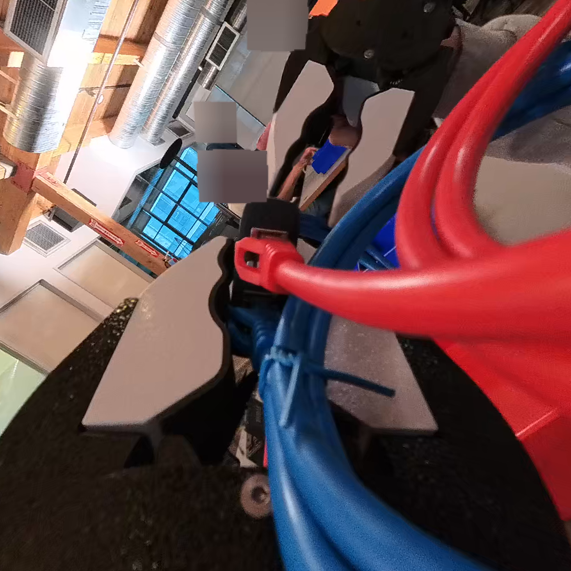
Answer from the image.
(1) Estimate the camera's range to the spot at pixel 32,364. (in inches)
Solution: Roughly 136.1 inches
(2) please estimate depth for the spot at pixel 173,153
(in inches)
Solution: Roughly 141.3 inches
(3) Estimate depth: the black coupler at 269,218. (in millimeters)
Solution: Roughly 104 millimeters
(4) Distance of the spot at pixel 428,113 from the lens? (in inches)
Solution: Roughly 7.8 inches
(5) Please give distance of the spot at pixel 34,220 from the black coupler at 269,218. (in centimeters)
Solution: Roughly 576.4 centimeters
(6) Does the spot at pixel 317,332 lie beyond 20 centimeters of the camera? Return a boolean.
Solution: False
